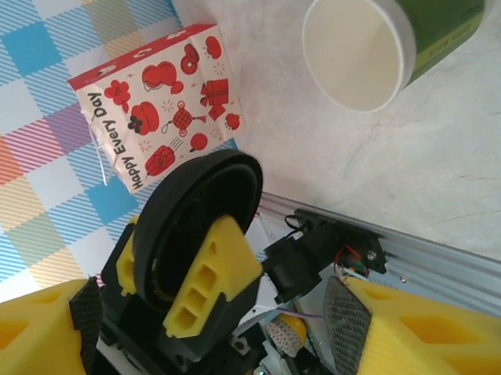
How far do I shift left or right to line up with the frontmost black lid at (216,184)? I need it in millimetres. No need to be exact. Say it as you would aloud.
right three millimetres
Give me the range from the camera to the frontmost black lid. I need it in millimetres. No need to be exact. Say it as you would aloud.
one hundred sixty millimetres
